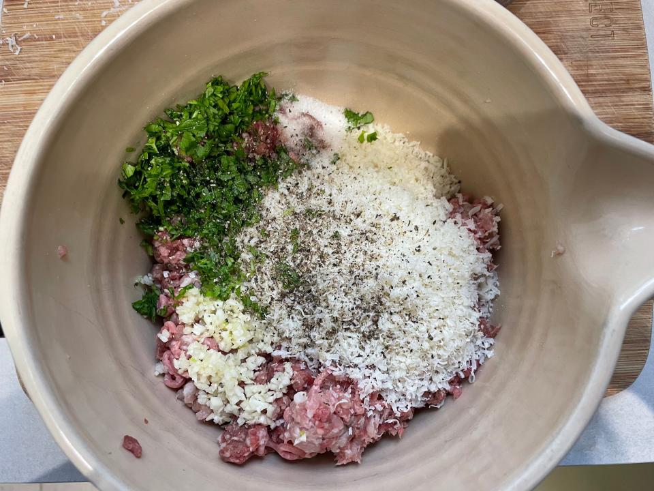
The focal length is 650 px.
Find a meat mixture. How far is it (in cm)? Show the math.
Pixel: (308, 273)
Opposite edges: (166, 112), (430, 406)
Size in the image = sqrt((430 - 166)^2 + (406 - 112)^2) = 395 px
Actual size ≈ 15.8 cm
Distance = focal length * actual size / size in the image = 650 * 15.8 / 395 = 26.0 cm
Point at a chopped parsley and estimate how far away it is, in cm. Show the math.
Pixel: (206, 177)
Opposite edges: (151, 316), (227, 83)
Size in the image = sqrt((227 - 151)^2 + (316 - 83)^2) = 245 px
Actual size ≈ 9.9 cm
Distance = focal length * actual size / size in the image = 650 * 9.9 / 245 = 26.3 cm
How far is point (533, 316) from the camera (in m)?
0.247
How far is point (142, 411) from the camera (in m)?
0.241
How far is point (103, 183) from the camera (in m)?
0.244
